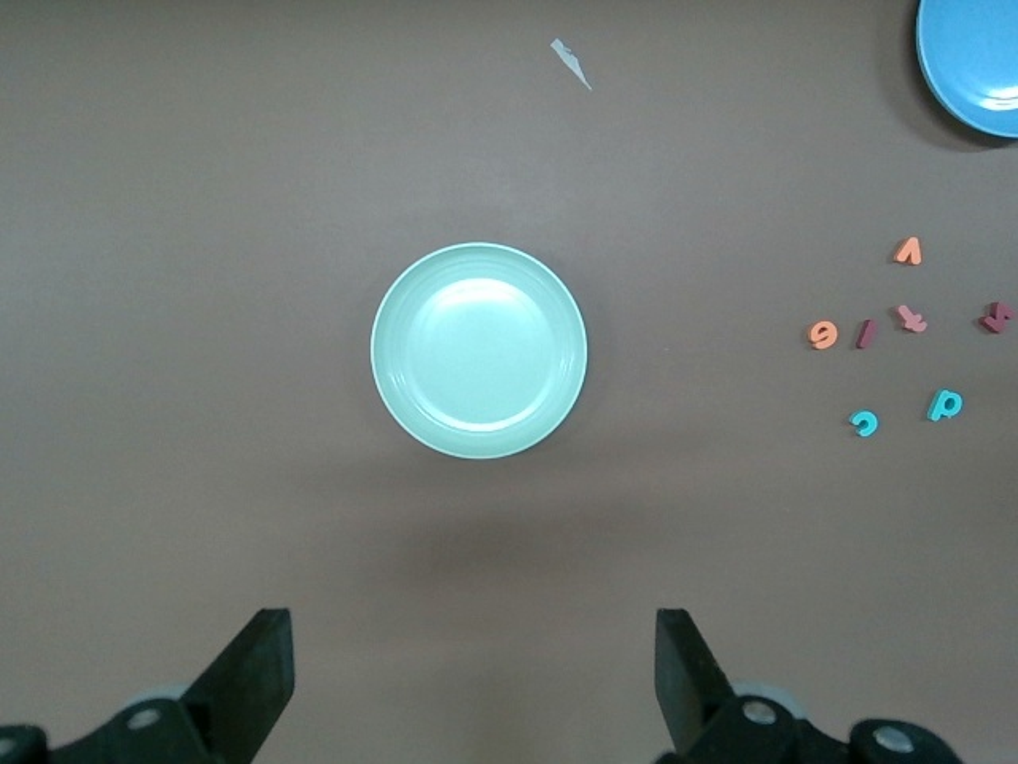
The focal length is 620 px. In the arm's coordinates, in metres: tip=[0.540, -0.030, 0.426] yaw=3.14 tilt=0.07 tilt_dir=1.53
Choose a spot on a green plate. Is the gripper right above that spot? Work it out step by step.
Green plate: pixel (479, 338)
Going straight down, the gripper lands at: (504, 385)
Offset right in the picture ≈ -0.022 m
Offset up in the picture ≈ 0.044 m
Picture right, in the arm's axes = (cos(yaw), sin(yaw)) = (cos(3.14), sin(3.14)) = (-1.000, 0.002)
Picture up, in the arm's axes = (-sin(yaw), cos(yaw)) = (-0.002, -1.000)
Move = offset right × picture right + offset up × picture up = -0.022 × (-1.000, 0.002) + 0.044 × (-0.002, -1.000) = (0.022, -0.044) m
New position = tip + move = (0.540, -0.030) + (0.022, -0.044) = (0.562, -0.074) m
Distance to move = √(0.022² + (-0.044)²) = 0.049 m
Lined up (within 0.02 m)? 0.049 ≥ 0.02, so no
